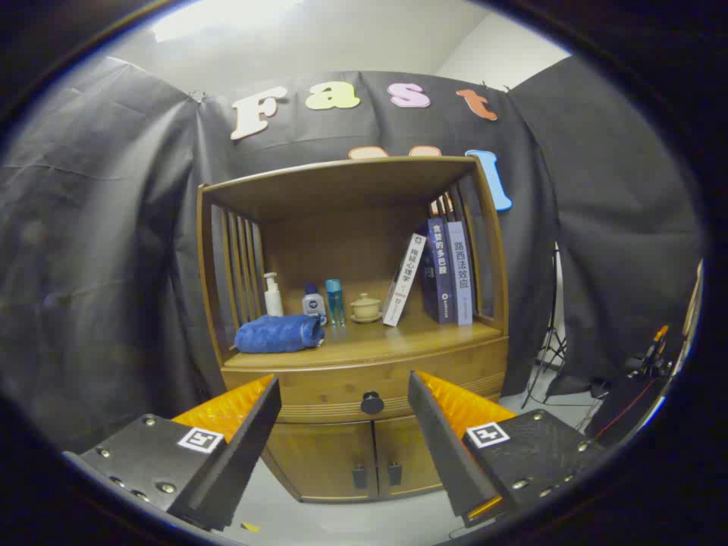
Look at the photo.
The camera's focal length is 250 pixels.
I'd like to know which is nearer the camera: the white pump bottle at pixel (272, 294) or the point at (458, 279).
the point at (458, 279)
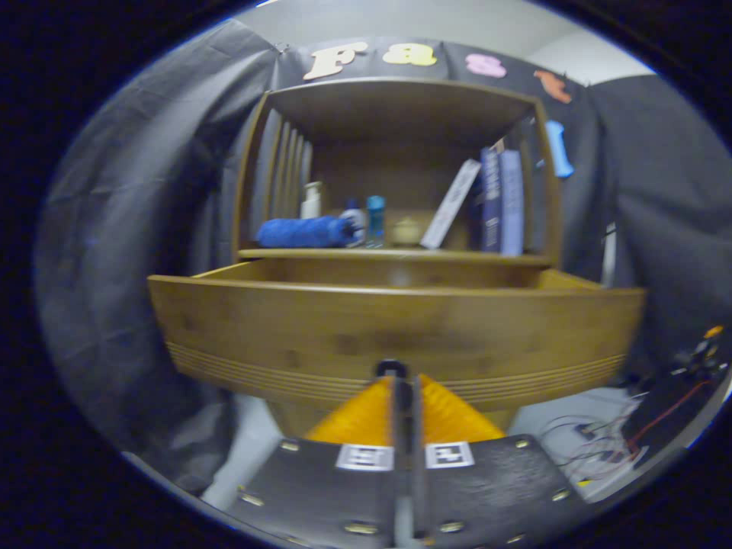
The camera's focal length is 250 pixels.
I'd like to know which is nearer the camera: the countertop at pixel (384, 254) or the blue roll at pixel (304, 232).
the countertop
